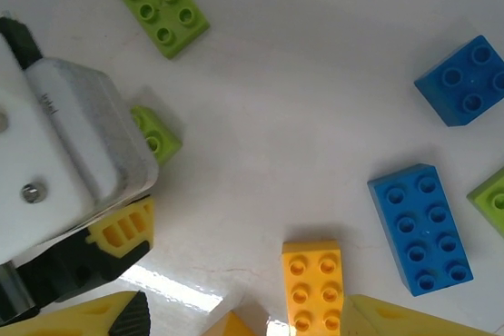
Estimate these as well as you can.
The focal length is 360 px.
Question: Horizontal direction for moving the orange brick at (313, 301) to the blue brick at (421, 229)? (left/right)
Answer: Right

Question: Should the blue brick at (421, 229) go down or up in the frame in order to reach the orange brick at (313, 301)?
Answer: Down

